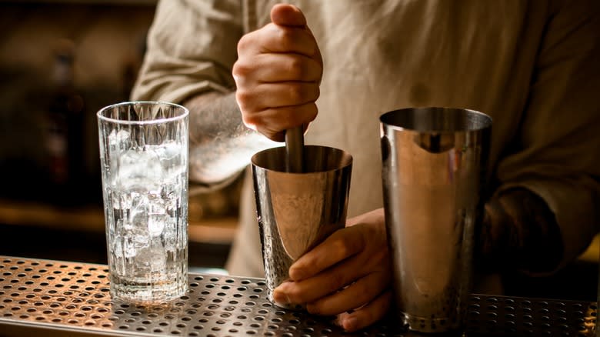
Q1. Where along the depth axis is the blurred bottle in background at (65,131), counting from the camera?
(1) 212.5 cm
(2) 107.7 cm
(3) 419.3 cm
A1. 1

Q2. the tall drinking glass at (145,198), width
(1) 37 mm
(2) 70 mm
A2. 2

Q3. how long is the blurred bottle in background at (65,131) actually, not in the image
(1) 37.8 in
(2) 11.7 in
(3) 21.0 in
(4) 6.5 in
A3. 2

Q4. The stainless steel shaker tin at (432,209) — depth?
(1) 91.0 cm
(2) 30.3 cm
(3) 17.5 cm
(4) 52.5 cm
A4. 1

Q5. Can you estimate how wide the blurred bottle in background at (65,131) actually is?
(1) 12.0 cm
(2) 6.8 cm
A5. 2

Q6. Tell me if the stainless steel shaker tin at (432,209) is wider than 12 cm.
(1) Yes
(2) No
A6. 2

